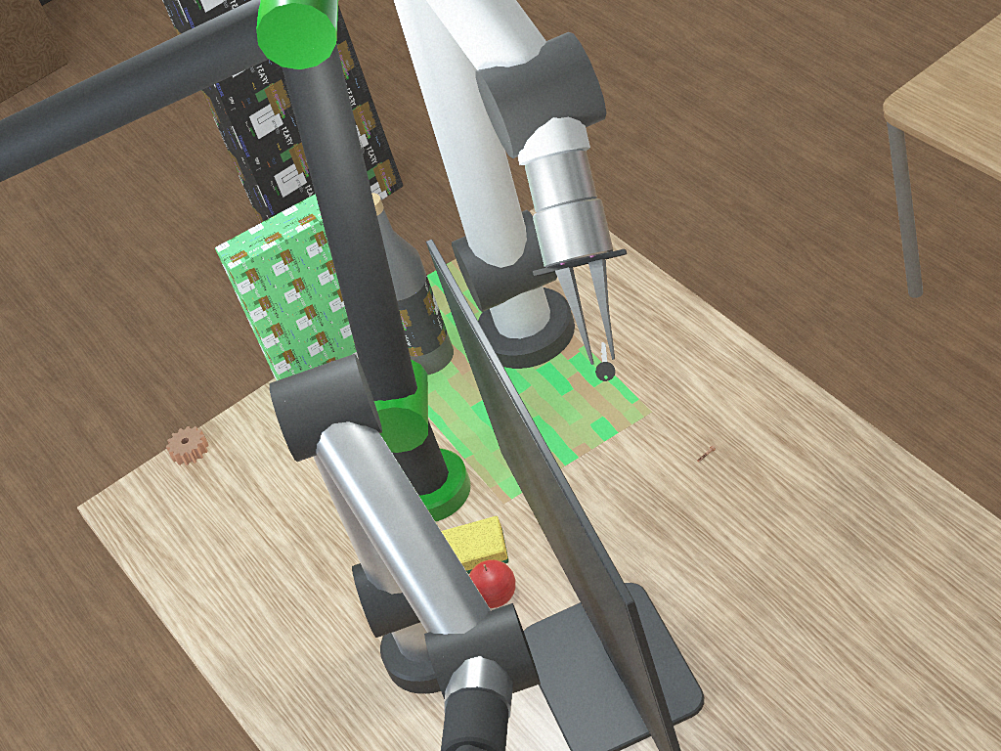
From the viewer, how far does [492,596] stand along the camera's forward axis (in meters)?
2.41

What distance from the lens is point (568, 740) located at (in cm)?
226.8

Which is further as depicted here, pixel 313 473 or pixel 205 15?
pixel 205 15

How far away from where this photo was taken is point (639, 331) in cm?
272.8

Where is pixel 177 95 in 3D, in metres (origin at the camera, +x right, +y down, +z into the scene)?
(-0.354, -0.307, 2.123)

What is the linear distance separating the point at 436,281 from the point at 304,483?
0.41 meters

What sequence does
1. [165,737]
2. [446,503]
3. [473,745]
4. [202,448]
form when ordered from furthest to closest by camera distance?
[165,737]
[202,448]
[446,503]
[473,745]

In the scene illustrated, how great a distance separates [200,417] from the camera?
3957 mm

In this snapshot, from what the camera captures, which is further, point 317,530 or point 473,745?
point 317,530

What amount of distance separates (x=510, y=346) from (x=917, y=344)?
1.19m

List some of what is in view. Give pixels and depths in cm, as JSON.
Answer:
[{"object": "bottle", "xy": [414, 299], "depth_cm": 267.1}, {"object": "box", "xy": [290, 289], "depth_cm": 266.8}]

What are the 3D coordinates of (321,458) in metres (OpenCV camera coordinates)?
(-0.195, 0.090, 2.106)

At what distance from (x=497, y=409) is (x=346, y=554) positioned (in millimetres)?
429

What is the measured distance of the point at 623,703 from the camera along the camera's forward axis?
2286mm

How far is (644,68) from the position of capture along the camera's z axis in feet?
14.47

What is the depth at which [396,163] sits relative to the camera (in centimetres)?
438.7

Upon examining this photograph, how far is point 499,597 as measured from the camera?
2.41m

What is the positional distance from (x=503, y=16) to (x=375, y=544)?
59.4 centimetres
